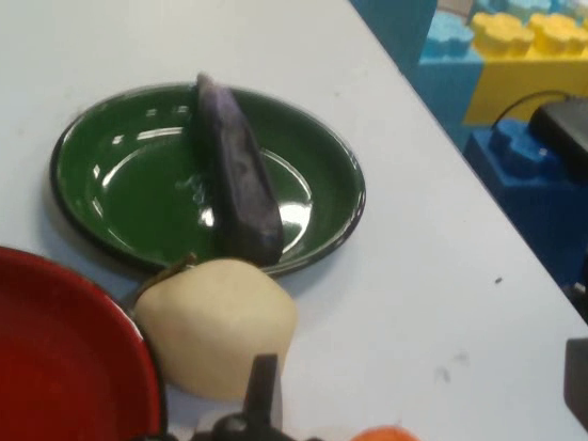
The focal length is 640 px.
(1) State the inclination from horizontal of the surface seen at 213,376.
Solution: 83 deg
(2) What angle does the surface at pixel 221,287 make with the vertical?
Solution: 87 deg
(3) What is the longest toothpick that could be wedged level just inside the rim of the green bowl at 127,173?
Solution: 21 centimeters
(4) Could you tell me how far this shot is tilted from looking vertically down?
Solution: 50 deg
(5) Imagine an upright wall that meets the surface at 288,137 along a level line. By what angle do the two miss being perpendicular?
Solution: 41 deg
